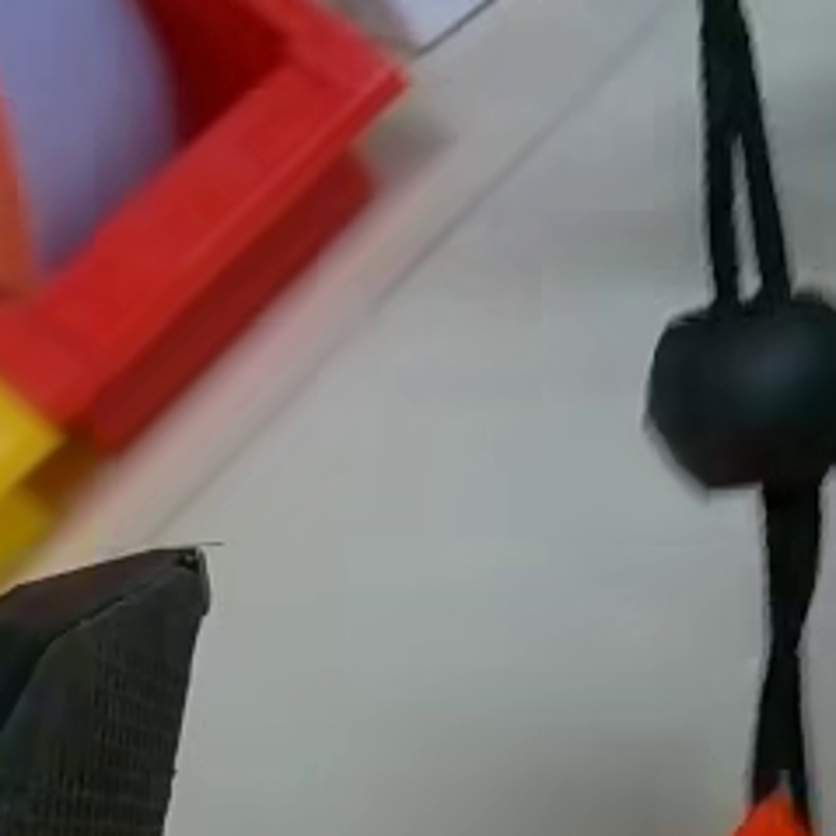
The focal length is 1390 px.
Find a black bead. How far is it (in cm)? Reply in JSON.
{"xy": [764, 383], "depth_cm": 10.7}
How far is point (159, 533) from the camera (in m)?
0.294
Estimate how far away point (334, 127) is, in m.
0.325
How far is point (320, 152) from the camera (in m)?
0.326
